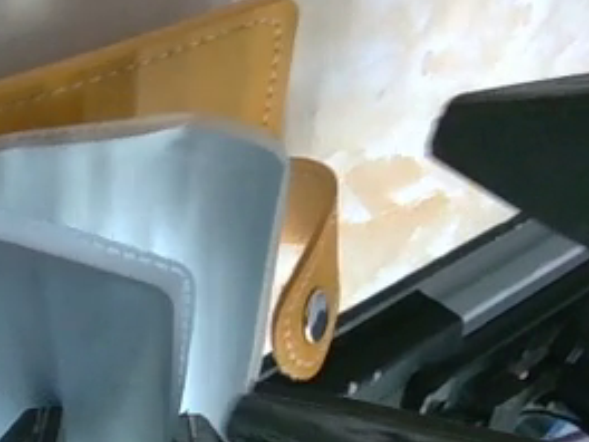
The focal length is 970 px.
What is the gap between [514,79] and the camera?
0.259 metres

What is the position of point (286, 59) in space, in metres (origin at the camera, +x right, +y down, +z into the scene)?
(-0.002, -0.030, 0.185)

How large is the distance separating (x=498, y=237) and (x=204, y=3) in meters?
0.170

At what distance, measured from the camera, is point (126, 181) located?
150 mm

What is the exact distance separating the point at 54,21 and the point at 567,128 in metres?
0.077

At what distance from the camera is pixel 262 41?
17.4cm

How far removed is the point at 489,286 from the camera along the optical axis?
1.052 ft

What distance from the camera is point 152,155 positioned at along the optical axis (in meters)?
0.151

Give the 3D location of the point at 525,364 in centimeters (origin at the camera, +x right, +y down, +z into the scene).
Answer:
(8.0, 5.2, 35.9)

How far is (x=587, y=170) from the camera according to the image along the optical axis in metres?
0.152

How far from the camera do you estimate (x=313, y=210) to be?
180mm

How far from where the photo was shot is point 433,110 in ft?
0.787

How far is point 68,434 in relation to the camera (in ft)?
0.453

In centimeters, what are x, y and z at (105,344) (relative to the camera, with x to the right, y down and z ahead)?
(-2.5, 1.7, 12.7)

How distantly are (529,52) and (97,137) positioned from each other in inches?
5.58

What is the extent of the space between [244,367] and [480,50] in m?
0.111

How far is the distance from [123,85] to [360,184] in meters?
0.092

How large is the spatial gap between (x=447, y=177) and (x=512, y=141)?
0.353ft
